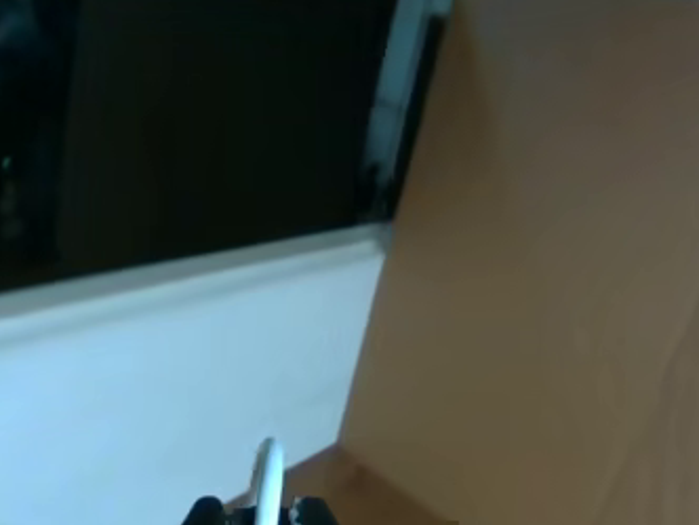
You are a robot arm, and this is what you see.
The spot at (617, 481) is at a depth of 36.2 in.
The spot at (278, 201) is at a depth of 36.6 in.
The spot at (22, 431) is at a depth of 24.3 in.
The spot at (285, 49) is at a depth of 33.1 in.
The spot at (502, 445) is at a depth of 39.6 in.
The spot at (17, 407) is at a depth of 23.8 in.
